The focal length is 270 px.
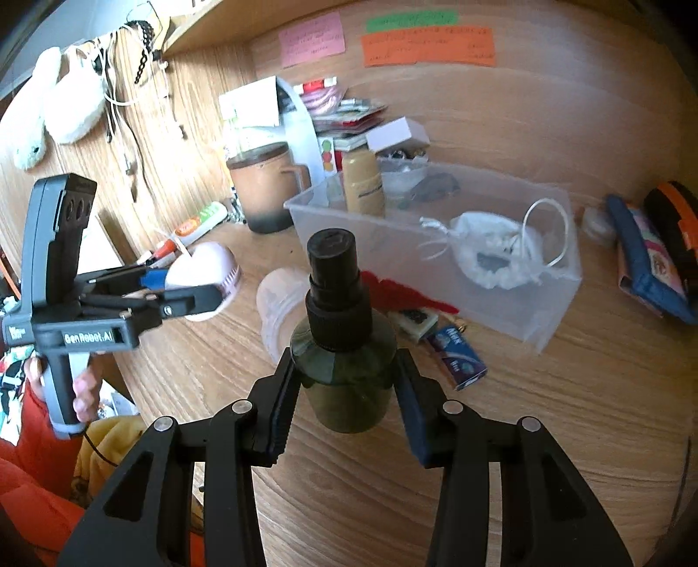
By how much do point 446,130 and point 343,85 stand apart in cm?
19.6

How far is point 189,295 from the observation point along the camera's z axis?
0.491ft

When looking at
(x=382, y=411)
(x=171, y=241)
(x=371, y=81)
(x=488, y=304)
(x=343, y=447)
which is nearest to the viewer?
(x=382, y=411)

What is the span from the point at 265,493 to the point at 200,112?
22.30 inches

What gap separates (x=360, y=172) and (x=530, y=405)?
244 millimetres

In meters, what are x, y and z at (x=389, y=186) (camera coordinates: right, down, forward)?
(0.062, -0.145, 0.352)

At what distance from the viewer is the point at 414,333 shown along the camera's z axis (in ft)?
0.634

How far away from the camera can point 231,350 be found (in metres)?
0.223

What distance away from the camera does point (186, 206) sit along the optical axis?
42.3 centimetres

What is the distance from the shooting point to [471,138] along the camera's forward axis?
1.074 feet

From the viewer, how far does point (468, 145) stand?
337mm

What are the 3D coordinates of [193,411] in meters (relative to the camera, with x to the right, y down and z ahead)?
(-0.123, 0.098, 0.178)

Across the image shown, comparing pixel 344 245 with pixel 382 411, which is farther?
pixel 382 411

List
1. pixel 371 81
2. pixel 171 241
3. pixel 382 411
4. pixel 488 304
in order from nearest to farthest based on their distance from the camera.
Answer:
pixel 382 411
pixel 488 304
pixel 371 81
pixel 171 241

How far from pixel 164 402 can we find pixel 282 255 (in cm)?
21.6

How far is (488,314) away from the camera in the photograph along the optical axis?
0.187 meters

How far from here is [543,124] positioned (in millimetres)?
243

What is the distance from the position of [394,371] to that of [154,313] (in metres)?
0.139

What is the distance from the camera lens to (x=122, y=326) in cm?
10.4

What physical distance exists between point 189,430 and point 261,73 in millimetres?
632

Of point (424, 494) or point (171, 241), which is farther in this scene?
point (171, 241)

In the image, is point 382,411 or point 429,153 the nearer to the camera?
point 382,411

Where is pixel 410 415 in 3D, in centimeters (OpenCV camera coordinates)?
(2.1, 4.0, 7.9)
